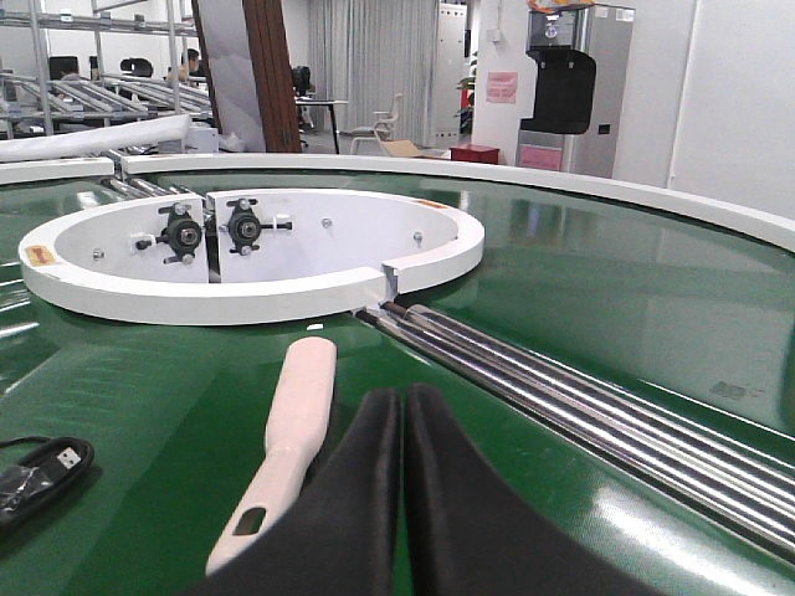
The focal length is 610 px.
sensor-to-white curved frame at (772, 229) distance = 1.04 m
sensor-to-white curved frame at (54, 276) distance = 0.66 m
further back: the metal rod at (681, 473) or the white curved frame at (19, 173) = the white curved frame
